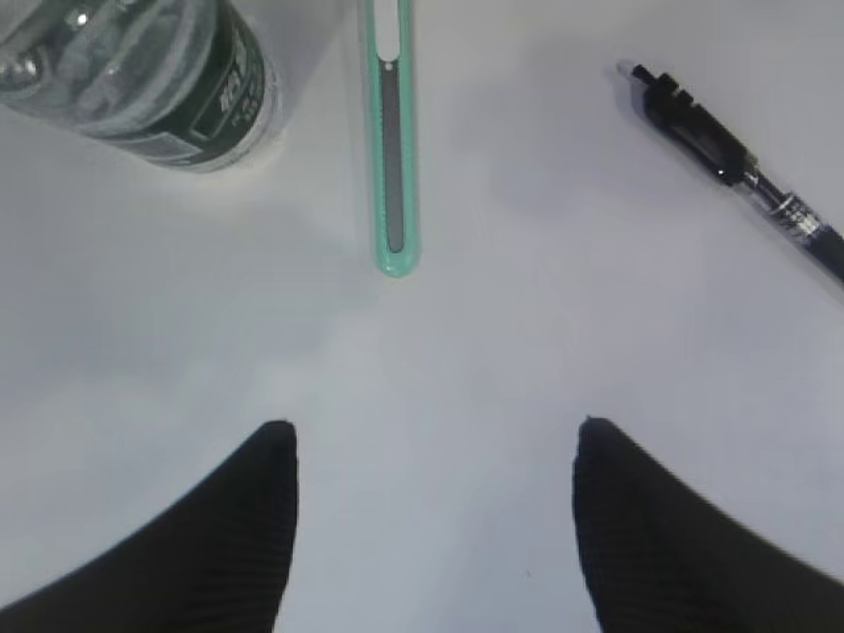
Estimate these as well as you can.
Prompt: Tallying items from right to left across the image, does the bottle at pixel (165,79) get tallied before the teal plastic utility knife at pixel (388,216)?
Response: No.

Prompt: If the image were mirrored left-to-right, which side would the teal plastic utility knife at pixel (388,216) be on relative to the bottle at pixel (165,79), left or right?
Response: Left.

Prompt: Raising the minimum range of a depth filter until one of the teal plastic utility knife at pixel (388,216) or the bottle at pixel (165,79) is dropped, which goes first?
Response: The bottle.

